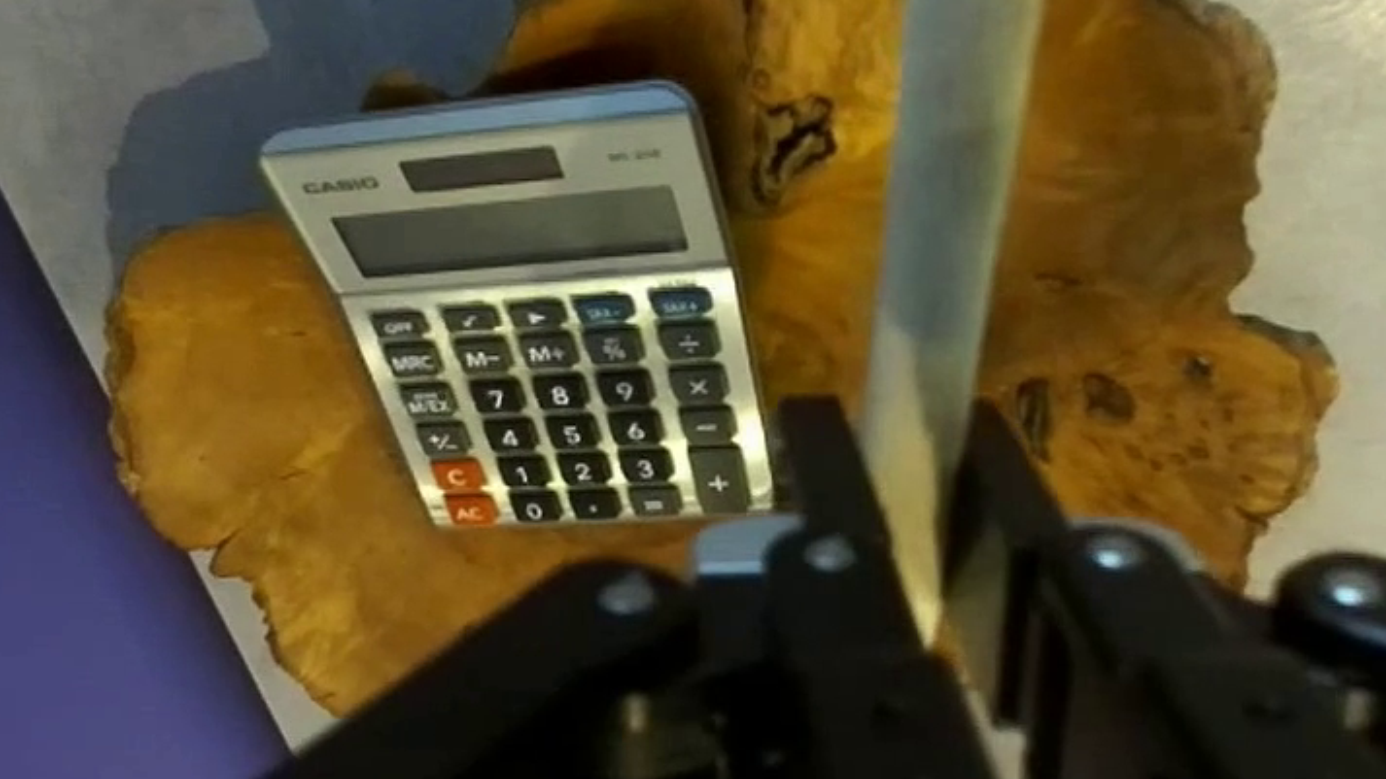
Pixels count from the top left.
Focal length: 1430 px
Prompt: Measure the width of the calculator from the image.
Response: To grasp the calculator, the gripper must open about 9.6cm.

